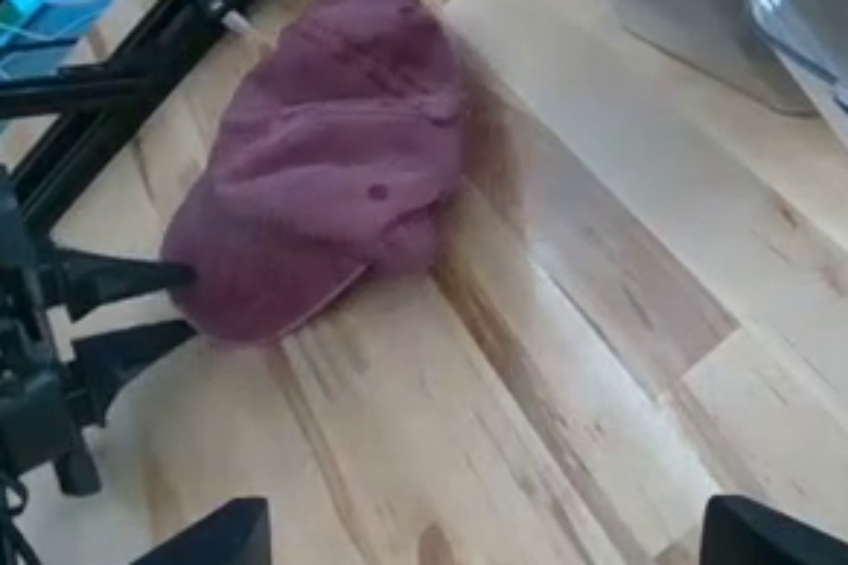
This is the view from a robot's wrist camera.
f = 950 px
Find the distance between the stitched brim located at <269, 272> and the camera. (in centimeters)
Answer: Maybe 48.1 centimeters.
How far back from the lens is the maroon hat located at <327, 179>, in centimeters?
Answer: 45.4 centimeters.
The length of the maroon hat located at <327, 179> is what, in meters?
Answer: It's about 0.195 meters long.
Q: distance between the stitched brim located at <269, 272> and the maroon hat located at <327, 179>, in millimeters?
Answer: Just about 59 millimeters.
